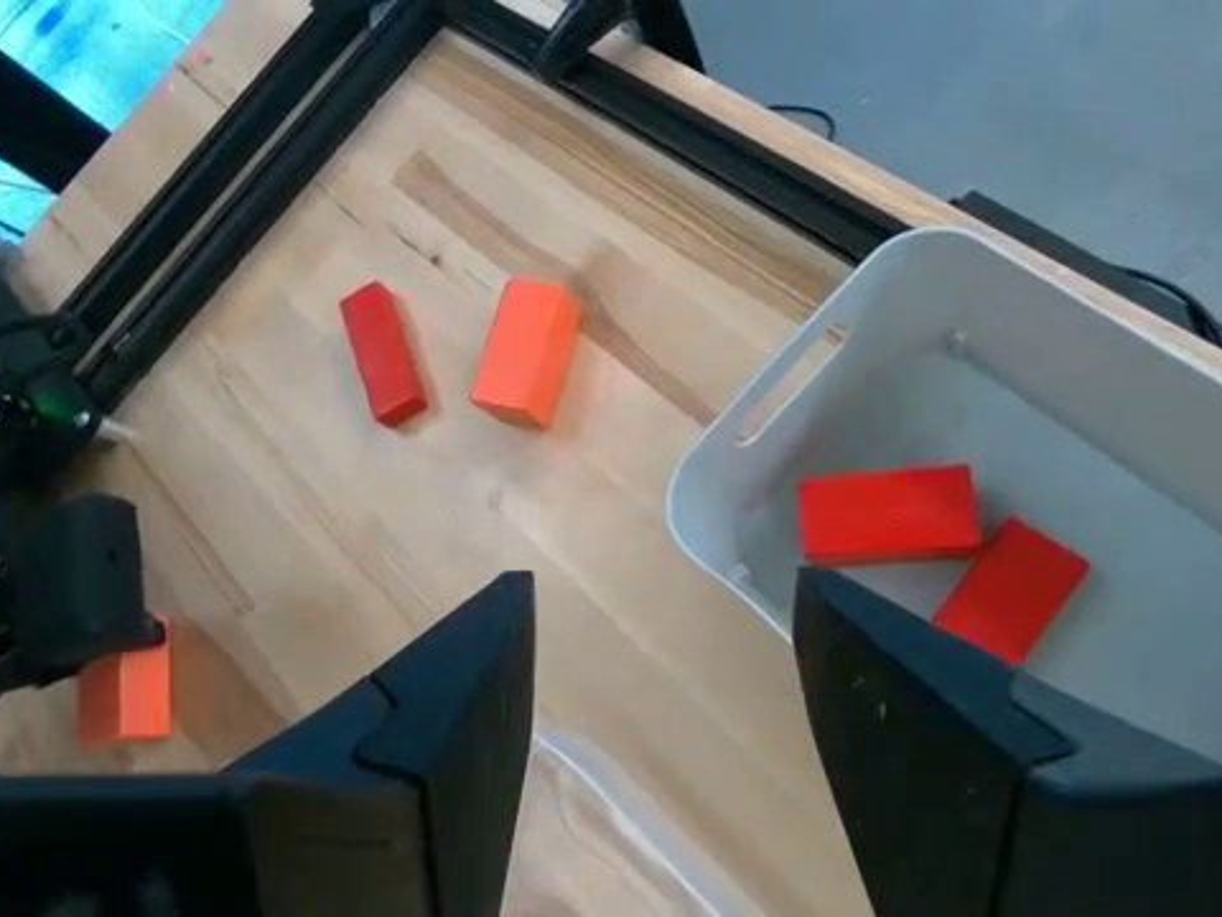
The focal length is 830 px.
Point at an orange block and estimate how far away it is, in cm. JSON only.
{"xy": [525, 355], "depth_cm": 37.1}
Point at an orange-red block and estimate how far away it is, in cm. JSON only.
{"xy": [372, 322], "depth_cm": 42.2}
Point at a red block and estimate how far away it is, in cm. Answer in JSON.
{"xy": [1024, 574], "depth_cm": 28.7}
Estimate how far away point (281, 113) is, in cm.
50.0
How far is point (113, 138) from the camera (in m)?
0.564
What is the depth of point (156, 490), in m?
0.460
